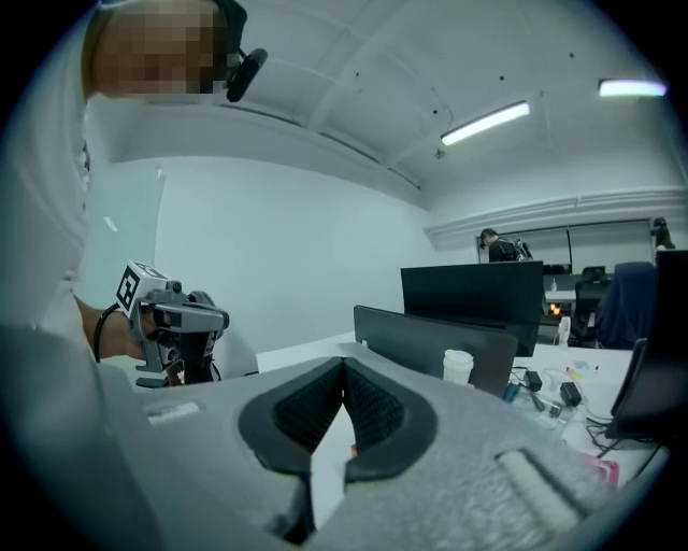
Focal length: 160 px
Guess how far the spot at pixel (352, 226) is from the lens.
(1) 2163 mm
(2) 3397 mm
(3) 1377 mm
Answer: 1
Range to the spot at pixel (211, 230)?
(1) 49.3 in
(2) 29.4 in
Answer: 1
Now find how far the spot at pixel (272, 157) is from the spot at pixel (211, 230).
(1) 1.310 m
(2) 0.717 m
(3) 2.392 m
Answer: 1
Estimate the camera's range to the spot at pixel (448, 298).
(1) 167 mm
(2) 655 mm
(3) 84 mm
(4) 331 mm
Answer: 2
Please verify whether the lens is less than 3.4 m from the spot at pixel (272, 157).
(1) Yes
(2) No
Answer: 1
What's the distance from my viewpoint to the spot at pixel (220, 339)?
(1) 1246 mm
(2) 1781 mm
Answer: 1
